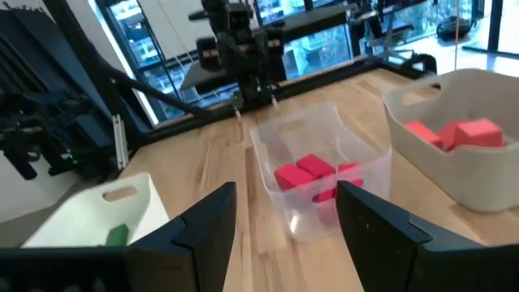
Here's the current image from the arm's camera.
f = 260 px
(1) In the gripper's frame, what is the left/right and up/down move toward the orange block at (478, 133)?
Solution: It's 21.4 centimeters to the right and 2.7 centimeters down.
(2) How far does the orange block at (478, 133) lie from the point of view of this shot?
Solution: 27.3 centimeters.
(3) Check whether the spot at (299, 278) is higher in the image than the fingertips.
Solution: No.
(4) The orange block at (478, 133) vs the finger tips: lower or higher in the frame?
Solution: The orange block at (478, 133) is higher in the frame.
